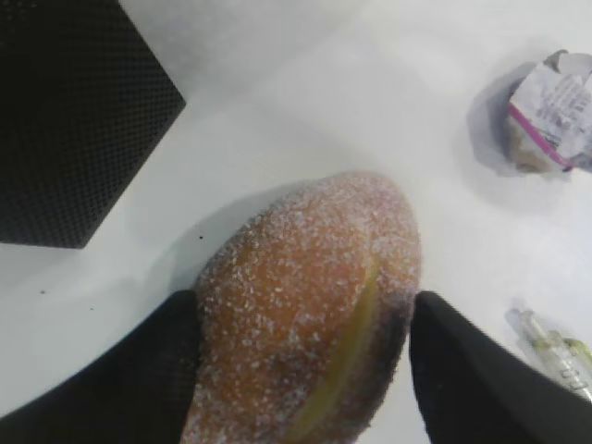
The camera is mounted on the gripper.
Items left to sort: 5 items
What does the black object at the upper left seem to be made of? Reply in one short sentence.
It seems to be made of black metal mesh.
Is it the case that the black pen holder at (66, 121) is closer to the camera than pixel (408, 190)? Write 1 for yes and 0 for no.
1
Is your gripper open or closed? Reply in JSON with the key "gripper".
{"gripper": "open"}
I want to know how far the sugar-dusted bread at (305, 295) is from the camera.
4.2 inches
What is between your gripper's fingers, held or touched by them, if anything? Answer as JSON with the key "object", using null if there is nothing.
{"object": "brown bread roll with a white dusting"}
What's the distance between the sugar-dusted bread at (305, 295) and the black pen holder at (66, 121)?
3.2 inches
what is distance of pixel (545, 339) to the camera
6.4 inches
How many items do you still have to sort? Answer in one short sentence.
There are 5 items left to sort.
